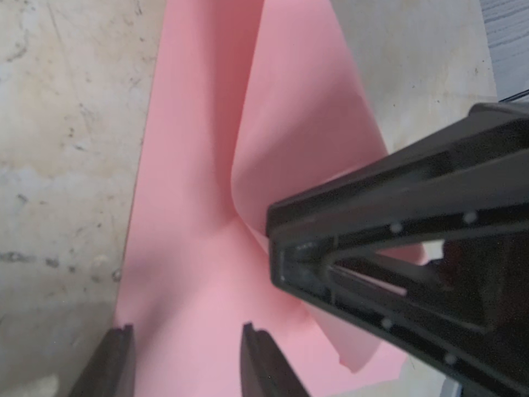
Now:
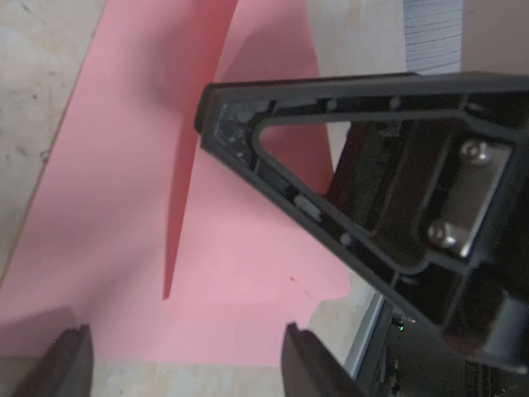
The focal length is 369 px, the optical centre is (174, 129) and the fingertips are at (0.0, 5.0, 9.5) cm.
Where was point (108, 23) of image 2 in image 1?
[153, 127]
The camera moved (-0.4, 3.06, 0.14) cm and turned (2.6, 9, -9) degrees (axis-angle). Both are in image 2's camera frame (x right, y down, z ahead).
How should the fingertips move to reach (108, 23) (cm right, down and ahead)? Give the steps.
In image 1: (153, 127)
Lens distortion: small
With the camera's turn undone = (153, 127) rotated by (-2.6, -9, 9) degrees = (93, 136)
Shift in y = 136 - 23 = 113 px
Pixels from centre = 136 - 129 = 7 px
Depth = (focal length · move down - pixels from centre · move ahead) / shift = (369 · 3.06 - 7 · 0.14) / 113 = (1129.14 - 0.98) / 113 = 1128.16 / 113 = 10.0 cm
Right of the camera ≈ -1.8 cm
Down from the camera ≈ -2.7 cm
From the fingertips = (right, down, depth) - fingertips = (-1.8, -2.7, 10.0) - (0.0, 5.0, 9.5) = (-1.8, -7.7, 0.5) cm
Between the fingers? no
